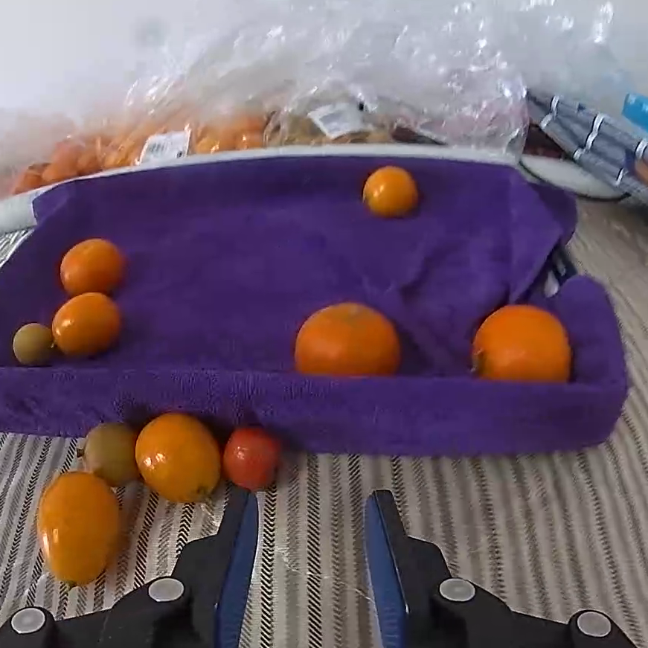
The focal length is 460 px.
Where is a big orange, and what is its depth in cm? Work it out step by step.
Location: (345, 338)
Endpoints: (295, 339), (399, 339)
Apparent size = 399 - 295 = 104 px
Physical size ≈ 4.0 cm
Distance = focal length · physical size / apparent size = 460 · 4.0 / 104 = 17.7 cm
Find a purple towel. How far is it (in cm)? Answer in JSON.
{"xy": [237, 248], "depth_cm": 26.9}
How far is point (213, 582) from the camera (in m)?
0.082
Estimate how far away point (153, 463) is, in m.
0.153
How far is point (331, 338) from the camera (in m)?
0.172
